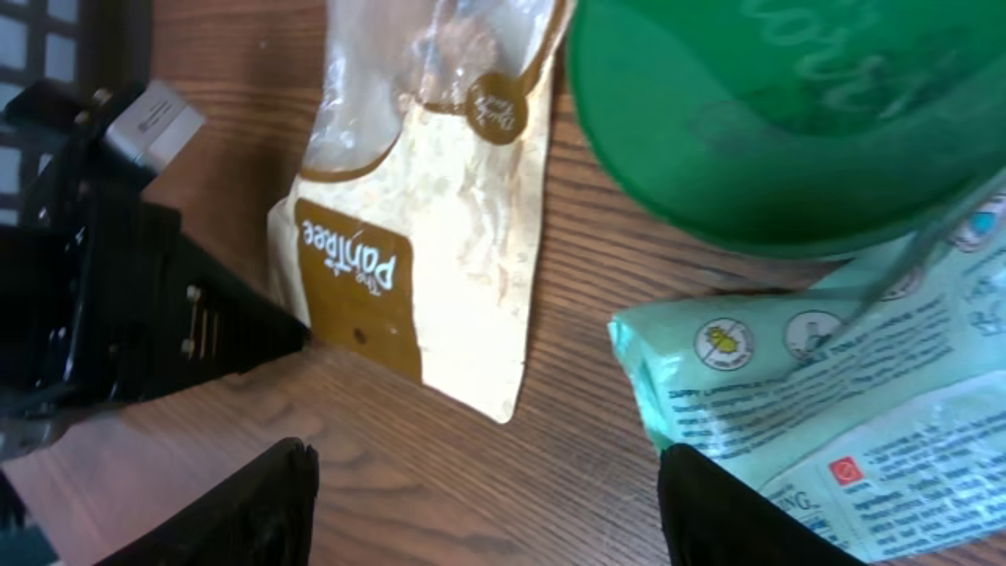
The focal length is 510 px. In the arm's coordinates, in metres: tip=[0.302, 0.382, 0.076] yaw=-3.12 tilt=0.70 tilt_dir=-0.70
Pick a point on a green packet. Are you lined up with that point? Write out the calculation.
Green packet: at (829, 385)
Where the gripper would land if it went straight down: (637, 389)
Offset right in the picture: about 0.053 m
Offset up in the picture: about 0.013 m
Picture right, in the arm's axes = (cos(yaw), sin(yaw)) = (cos(-3.12), sin(-3.12)) = (-1.000, -0.022)
Picture up, in the arm's axes = (-sin(yaw), cos(yaw)) = (0.022, -1.000)
Move = offset right * picture right + offset up * picture up = 0.053 * (-1.000, -0.022) + 0.013 * (0.022, -1.000) = (-0.053, -0.014) m
Goal = tip + move = (0.302, 0.382) + (-0.053, -0.014) = (0.249, 0.368) m
Length of the move = sqrt((-0.053)^2 + (-0.014)^2) = 0.055 m
Lined up (within 0.02 m)? 0.055 >= 0.02, so no
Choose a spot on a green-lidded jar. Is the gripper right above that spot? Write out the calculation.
Green-lidded jar: at (794, 118)
Where the gripper would land if it went straight down: (637, 389)
Offset right in the picture: about 0.048 m
Offset up in the picture: about 0.057 m
Picture right, in the arm's axes = (cos(yaw), sin(yaw)) = (cos(-3.12), sin(-3.12)) = (-1.000, -0.022)
Picture up, in the arm's axes = (-sin(yaw), cos(yaw)) = (0.022, -1.000)
Move = offset right * picture right + offset up * picture up = 0.048 * (-1.000, -0.022) + 0.057 * (0.022, -1.000) = (-0.047, -0.058) m
Goal = tip + move = (0.302, 0.382) + (-0.047, -0.058) = (0.255, 0.324) m
Length of the move = sqrt((-0.047)^2 + (-0.058)^2) = 0.075 m
Lined up (within 0.02 m)? 0.075 >= 0.02, so no
